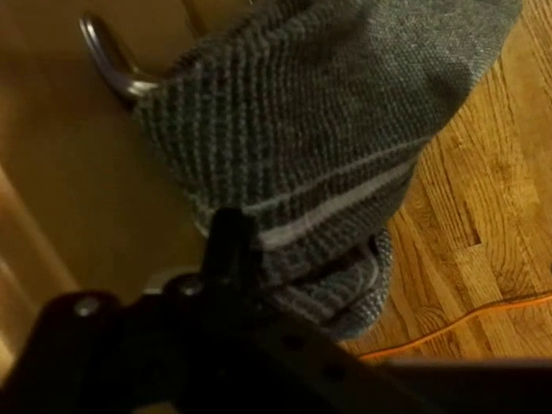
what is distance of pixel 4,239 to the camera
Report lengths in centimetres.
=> Roughly 13.2 cm
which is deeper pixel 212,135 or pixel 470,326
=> Pixel 470,326
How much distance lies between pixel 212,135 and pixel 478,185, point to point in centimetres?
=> Roughly 99.6 cm
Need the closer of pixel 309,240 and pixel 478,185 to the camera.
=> Pixel 309,240
